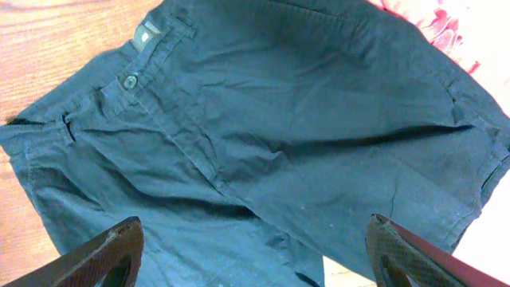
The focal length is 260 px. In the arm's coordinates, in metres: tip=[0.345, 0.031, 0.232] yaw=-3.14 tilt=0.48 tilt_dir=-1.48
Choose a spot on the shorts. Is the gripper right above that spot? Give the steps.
Shorts: at (285, 120)
Where the gripper would land: (262, 178)
Error right in the picture: about 0.029 m
Error up in the picture: about 0.075 m
Picture right, in the arm's axes = (cos(yaw), sin(yaw)) = (cos(-3.14), sin(-3.14)) = (-1.000, -0.002)
Picture up, in the arm's axes = (-sin(yaw), cos(yaw)) = (0.002, -1.000)
Move = error right * picture right + error up * picture up = 0.029 * (-1.000, -0.002) + 0.075 * (0.002, -1.000) = (-0.029, -0.075) m
Target = tip + move = (0.345, 0.031) + (-0.029, -0.075) = (0.316, -0.044) m
Distance to move = sqrt((-0.029)^2 + (-0.075)^2) = 0.080 m
Lined up (within 0.02 m)? 0.080 >= 0.02, so no
